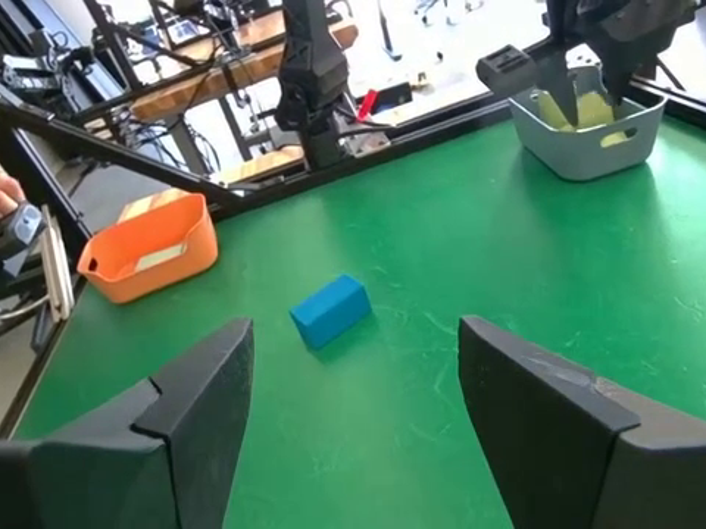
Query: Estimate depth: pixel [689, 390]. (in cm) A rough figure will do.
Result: 29
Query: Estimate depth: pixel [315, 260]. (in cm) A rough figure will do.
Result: 50
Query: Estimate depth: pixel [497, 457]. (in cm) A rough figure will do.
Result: 9
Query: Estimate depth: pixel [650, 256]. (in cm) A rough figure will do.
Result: 38
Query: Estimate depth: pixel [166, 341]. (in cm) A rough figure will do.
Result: 46
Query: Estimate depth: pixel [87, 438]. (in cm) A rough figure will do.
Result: 5
